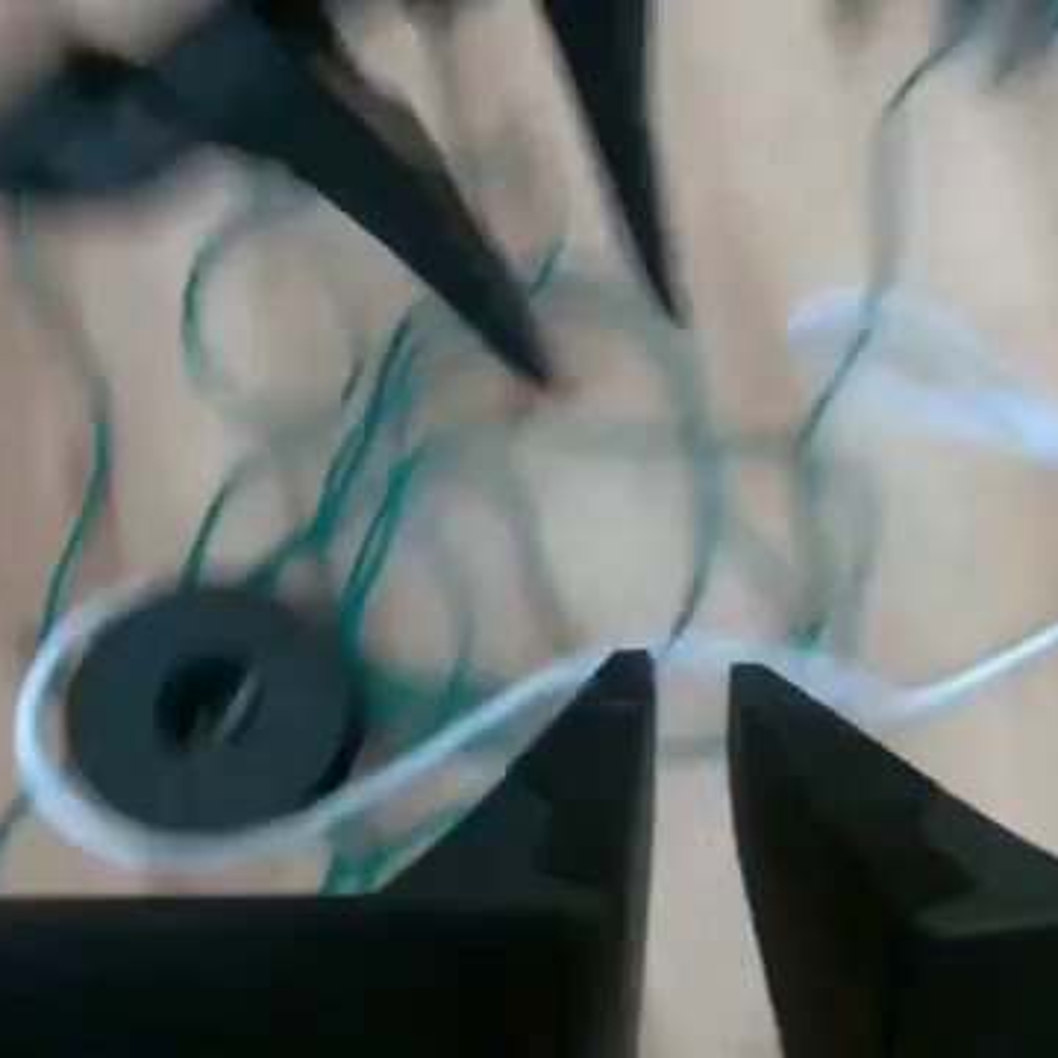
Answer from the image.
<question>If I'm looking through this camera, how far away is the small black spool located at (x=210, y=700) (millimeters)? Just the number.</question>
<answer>238</answer>
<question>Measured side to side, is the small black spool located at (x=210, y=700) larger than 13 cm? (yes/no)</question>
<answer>No</answer>
